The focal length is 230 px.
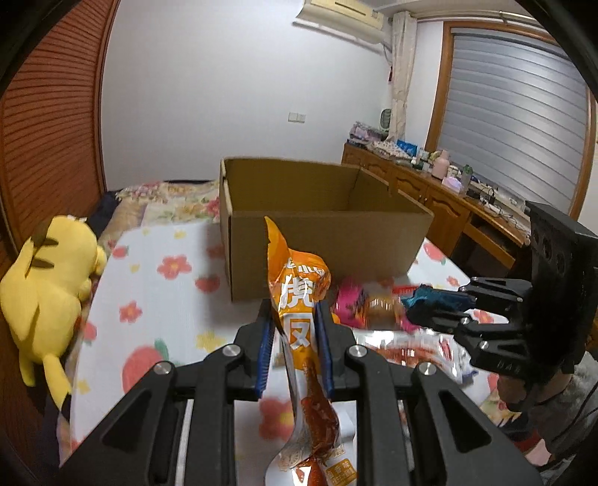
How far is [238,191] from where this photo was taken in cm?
41.6

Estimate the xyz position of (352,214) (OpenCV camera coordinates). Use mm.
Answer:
(60, -37, 246)

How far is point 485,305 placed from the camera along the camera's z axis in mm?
154

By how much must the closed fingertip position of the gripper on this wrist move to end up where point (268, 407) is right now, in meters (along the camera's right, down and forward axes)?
(-0.026, 0.108, 0.038)

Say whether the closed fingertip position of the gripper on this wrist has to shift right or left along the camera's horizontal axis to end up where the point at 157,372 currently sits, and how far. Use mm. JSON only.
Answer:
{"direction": "left", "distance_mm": 49}

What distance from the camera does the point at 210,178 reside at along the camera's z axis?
1971mm

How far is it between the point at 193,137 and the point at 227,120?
33.6 cm

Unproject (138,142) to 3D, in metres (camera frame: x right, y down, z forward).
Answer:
(-1.385, -0.922, 1.480)

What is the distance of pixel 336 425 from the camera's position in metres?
0.081

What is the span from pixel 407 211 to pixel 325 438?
37.7 centimetres

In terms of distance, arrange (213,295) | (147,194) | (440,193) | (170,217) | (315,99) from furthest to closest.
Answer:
1. (315,99)
2. (440,193)
3. (147,194)
4. (170,217)
5. (213,295)

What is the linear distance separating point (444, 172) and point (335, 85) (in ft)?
4.349

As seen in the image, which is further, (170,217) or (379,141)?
(379,141)

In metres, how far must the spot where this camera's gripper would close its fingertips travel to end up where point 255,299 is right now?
0.158

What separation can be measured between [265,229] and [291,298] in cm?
11.7

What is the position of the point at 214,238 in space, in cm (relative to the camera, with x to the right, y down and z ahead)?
(-14.3, -1.7, 37.6)

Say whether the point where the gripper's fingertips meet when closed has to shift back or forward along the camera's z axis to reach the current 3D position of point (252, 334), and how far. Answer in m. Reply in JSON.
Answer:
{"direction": "back", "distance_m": 0.039}

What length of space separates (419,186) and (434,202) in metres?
0.177

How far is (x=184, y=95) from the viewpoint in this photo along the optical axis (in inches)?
56.16

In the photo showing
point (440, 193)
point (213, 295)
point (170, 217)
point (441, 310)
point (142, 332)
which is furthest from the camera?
point (440, 193)

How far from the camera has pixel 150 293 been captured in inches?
9.78

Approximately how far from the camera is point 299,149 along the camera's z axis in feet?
6.987

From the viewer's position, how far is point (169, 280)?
0.275 meters

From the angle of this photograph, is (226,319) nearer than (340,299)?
Yes

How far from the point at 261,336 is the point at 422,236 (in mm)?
320

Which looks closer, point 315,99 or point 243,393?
point 243,393

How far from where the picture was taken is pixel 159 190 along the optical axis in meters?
1.069
